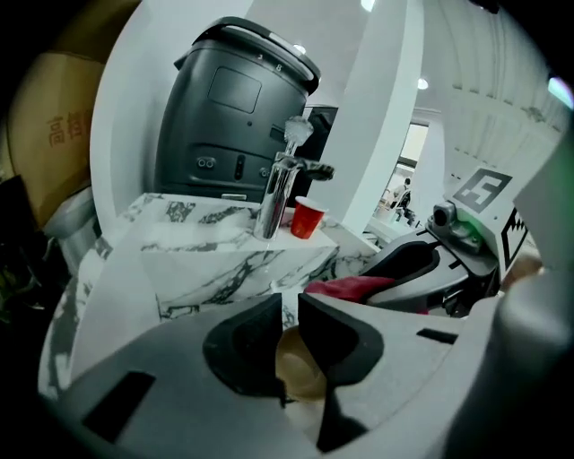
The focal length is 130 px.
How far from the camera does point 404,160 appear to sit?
4149 mm

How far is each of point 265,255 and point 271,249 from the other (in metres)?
0.014

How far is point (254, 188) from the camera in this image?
20.84 inches

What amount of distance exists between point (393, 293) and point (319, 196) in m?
0.520

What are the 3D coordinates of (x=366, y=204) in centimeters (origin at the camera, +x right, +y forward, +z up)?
(31.1, 49.8, 9.9)

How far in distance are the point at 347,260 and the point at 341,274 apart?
46 mm

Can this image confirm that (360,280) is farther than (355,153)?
No

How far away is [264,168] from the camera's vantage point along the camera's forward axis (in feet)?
1.678

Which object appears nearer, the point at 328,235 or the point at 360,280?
the point at 360,280

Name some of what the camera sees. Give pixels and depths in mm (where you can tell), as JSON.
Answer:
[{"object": "tan bowl", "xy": [299, 363]}, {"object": "dark grey machine", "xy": [233, 112], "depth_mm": 336}, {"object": "cloth", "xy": [354, 288], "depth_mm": 120}]

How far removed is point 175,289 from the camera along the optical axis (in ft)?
0.570

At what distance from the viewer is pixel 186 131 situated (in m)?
0.296

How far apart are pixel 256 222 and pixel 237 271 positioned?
0.301ft

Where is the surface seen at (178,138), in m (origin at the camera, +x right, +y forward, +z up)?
(-0.330, 0.295, 0.274)

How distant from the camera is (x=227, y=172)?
17.03 inches

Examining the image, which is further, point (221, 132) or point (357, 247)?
point (221, 132)

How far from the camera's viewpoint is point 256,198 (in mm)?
556

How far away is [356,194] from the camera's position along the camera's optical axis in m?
0.435
